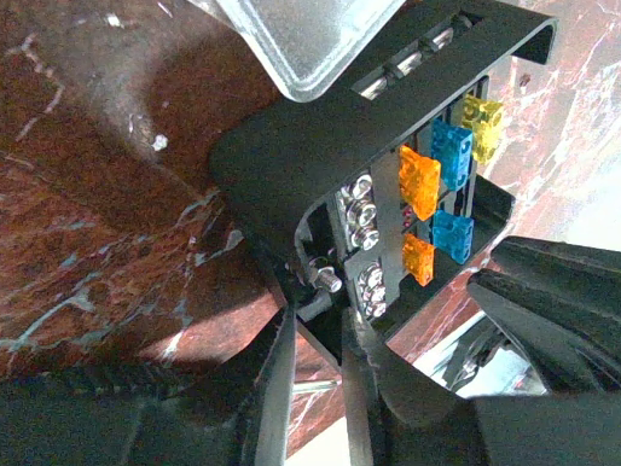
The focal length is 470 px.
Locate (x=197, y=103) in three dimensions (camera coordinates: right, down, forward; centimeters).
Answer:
(-2.3, -2.7, 9.9)

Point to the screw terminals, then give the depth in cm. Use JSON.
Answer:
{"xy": [360, 205], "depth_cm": 11.3}

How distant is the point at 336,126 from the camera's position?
0.330 feet

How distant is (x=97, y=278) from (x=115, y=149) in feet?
0.102

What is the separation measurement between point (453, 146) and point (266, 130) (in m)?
0.047

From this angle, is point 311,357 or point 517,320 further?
point 311,357

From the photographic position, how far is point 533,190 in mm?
282

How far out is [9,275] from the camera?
0.300ft

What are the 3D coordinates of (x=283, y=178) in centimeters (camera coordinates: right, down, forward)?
(-0.5, -1.1, 9.4)

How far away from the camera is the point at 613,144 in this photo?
1.152 ft

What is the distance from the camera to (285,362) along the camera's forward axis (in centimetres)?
12.9

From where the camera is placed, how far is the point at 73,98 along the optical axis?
8.3 centimetres

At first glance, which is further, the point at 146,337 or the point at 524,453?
the point at 146,337

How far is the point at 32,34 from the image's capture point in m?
0.074

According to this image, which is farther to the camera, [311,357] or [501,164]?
[501,164]

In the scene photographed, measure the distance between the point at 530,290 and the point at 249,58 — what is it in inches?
3.74

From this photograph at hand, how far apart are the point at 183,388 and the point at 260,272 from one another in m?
0.040

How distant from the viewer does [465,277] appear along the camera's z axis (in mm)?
286
